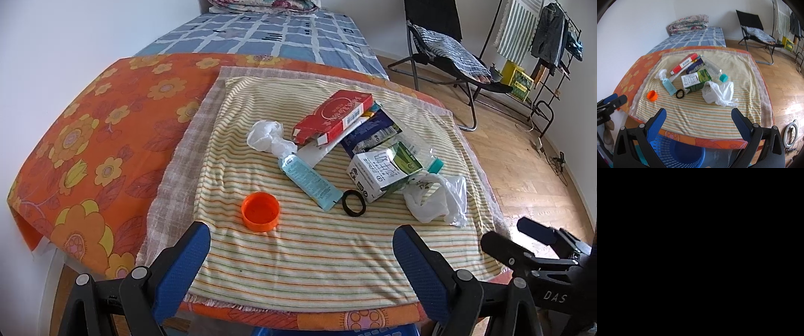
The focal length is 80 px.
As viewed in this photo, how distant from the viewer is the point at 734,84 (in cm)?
30.4

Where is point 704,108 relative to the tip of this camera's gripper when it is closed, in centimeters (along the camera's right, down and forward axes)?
(1.7, 4.0, 12.7)

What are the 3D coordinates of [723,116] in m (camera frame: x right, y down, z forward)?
(0.079, 0.098, 0.233)

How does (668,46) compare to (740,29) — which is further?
(740,29)

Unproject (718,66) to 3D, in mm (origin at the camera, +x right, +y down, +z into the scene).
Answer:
(98, -96, 382)

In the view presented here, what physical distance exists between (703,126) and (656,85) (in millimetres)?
285

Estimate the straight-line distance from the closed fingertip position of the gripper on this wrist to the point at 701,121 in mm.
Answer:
128

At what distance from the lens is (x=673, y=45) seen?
776 mm

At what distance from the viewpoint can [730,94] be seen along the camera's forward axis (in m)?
0.222

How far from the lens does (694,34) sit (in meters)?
1.021

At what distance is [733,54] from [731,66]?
0.139m

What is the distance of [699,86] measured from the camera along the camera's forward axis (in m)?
0.286

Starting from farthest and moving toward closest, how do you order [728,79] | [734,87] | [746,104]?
[728,79], [734,87], [746,104]

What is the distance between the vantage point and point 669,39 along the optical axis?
3.515 feet

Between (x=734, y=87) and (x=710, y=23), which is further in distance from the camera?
(x=710, y=23)

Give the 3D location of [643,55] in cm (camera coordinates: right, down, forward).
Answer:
(-73.4, -40.3, 81.2)

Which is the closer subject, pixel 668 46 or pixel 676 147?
pixel 676 147

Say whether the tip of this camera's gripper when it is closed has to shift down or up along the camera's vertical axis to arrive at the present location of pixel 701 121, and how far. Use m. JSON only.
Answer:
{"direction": "down", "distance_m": 0.075}

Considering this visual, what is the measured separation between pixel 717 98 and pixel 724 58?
0.982 feet

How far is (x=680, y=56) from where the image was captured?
1.608 ft

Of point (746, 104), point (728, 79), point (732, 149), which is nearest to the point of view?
point (732, 149)

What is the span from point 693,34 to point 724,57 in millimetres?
861

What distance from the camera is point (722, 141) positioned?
7.34 inches

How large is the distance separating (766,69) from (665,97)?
1177 mm

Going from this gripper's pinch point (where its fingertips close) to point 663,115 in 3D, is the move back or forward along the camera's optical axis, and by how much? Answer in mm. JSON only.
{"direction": "back", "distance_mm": 31}

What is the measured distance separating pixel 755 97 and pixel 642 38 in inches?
49.50

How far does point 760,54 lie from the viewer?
1040 millimetres
